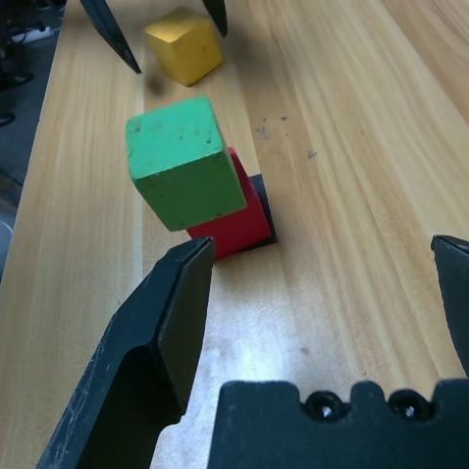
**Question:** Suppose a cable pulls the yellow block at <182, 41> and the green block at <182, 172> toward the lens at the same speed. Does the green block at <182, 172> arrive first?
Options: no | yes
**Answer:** yes

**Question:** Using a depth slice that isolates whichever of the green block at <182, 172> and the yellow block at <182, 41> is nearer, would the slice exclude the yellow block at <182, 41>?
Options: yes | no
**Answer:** yes

